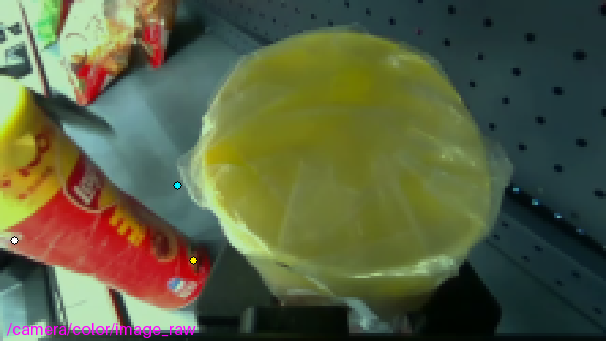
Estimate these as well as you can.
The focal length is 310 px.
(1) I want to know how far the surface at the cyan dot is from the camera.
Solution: ~367 mm
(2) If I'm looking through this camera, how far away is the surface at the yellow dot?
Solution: ~272 mm
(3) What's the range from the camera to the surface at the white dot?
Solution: ~159 mm
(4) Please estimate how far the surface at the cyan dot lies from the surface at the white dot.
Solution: ~208 mm
